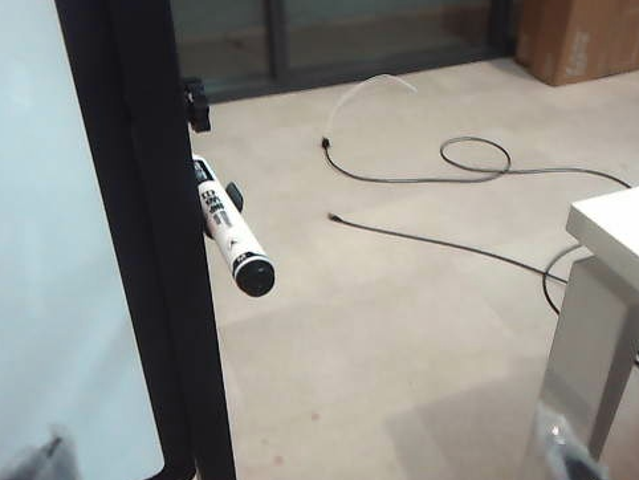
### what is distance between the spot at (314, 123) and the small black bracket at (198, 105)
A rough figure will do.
approximately 202 cm

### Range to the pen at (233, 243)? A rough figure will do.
approximately 24 cm

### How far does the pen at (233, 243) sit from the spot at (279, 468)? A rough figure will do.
approximately 95 cm

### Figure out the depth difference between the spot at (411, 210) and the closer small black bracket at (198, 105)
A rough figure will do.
approximately 151 cm

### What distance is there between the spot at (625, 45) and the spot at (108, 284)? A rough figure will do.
approximately 275 cm

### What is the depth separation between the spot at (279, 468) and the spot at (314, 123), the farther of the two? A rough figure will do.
approximately 113 cm

